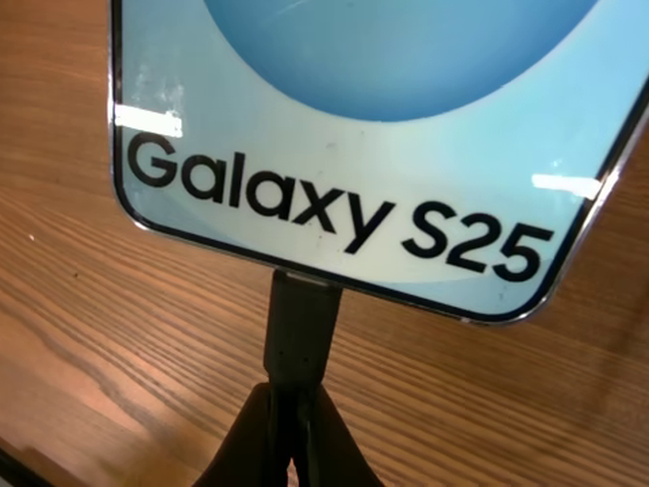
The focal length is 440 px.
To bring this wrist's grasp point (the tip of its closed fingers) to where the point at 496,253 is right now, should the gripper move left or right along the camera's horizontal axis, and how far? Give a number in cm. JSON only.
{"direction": "right", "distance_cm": 2.9}

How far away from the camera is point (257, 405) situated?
3.09 inches

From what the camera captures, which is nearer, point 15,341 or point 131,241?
point 131,241

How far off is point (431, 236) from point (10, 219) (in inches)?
18.75

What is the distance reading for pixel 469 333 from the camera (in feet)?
0.918

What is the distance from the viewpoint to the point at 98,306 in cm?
36.5

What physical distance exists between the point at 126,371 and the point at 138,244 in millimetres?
106

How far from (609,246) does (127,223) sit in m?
0.347

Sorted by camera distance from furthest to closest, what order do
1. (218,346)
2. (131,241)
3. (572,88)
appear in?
(131,241)
(218,346)
(572,88)

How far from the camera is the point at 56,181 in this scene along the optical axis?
39.2 centimetres

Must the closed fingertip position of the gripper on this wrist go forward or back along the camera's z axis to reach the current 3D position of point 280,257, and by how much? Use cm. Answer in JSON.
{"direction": "back", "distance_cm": 3.3}

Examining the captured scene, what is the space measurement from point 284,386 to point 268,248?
0.116ft

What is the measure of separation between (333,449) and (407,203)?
0.122 feet

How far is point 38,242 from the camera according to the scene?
1.289 feet

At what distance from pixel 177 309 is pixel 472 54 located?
330mm

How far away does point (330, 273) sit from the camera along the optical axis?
2.42 inches

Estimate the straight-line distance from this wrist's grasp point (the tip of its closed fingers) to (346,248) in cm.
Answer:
5.0

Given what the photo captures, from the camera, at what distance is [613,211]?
26.4 centimetres

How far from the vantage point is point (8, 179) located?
41.2 cm

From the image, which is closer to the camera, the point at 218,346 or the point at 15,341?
the point at 218,346

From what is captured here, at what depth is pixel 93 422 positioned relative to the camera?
356mm

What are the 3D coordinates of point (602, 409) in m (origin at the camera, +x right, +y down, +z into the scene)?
(0.155, 0.093, 0.257)

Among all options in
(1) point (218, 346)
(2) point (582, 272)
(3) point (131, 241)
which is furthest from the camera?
(3) point (131, 241)

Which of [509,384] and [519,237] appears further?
[509,384]

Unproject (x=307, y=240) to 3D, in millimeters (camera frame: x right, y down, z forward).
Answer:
(-2, 0, 60)

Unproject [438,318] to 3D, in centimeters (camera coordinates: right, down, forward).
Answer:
(7.2, 4.8, 28.6)

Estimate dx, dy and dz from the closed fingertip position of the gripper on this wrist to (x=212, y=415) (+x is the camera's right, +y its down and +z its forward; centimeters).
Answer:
(-7.7, 9.6, 23.1)
